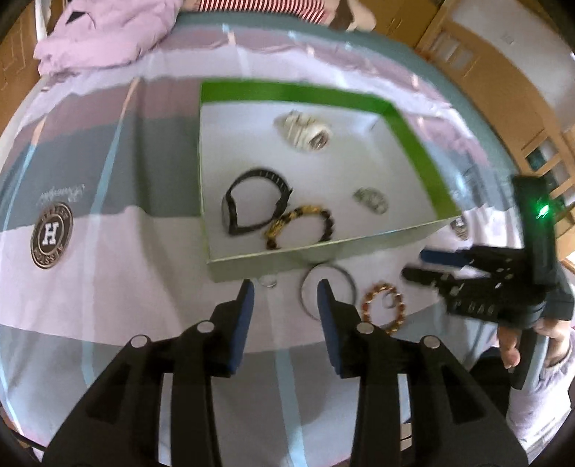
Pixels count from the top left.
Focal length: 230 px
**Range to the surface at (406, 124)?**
256 millimeters

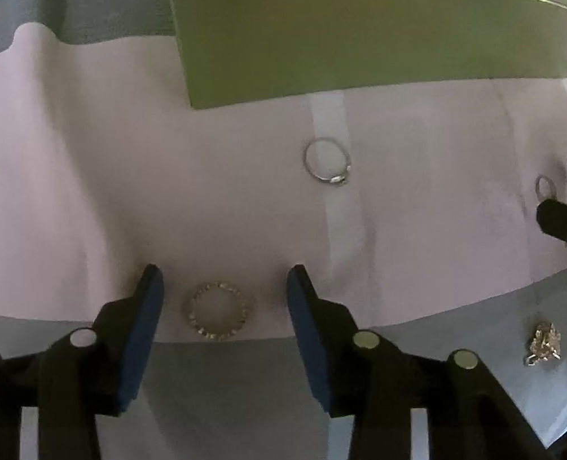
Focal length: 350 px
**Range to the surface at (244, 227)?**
127 millimeters

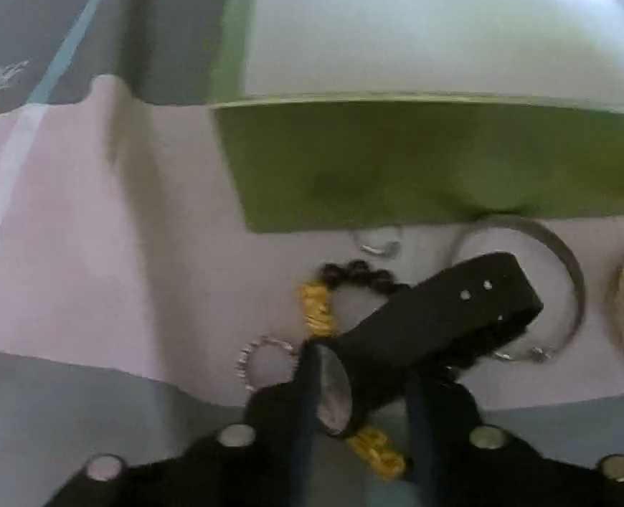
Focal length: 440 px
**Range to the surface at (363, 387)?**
110 millimeters

